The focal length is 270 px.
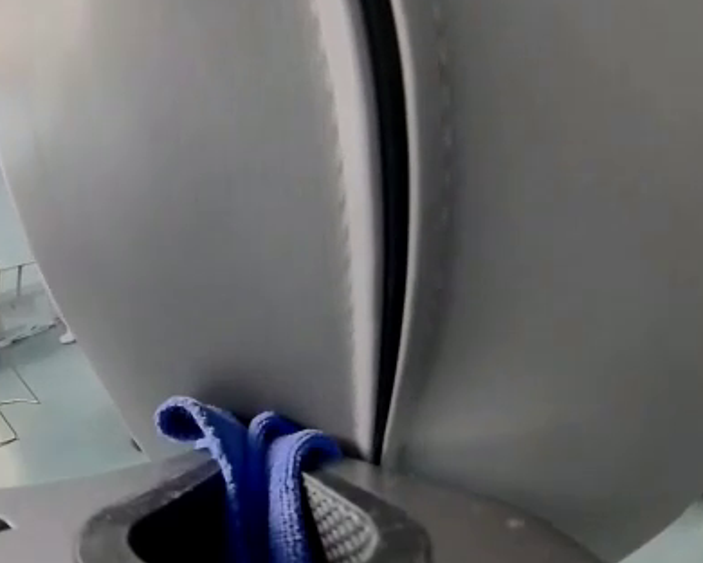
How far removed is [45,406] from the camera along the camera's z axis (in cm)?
70.8

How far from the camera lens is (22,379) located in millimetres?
833

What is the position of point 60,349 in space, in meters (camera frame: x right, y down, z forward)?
(-2.287, 0.502, 1.323)

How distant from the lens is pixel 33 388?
798 millimetres

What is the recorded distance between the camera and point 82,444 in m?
0.590

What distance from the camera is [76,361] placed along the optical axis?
3.860 feet

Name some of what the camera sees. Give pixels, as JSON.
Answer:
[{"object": "blue cloth", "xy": [253, 531]}]

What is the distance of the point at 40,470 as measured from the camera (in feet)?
1.335

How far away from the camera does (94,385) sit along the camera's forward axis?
974 millimetres

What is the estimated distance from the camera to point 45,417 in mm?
643

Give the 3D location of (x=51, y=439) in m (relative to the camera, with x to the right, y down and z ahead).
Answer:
(-1.180, 0.641, 0.550)
